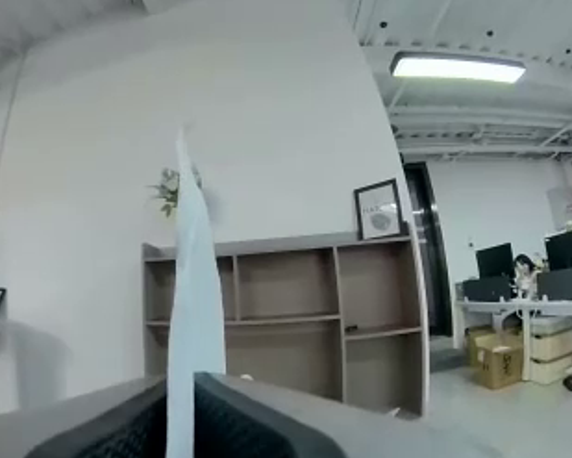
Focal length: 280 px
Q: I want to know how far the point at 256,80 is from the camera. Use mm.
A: 1205 millimetres
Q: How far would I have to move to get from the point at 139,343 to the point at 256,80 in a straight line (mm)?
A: 1235 millimetres
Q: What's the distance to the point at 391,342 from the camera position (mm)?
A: 1020 millimetres
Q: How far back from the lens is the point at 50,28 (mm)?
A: 1233 millimetres
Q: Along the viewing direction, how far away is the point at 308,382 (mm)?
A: 965 millimetres
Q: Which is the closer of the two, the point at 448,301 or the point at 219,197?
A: The point at 219,197
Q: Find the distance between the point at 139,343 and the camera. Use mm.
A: 914 millimetres
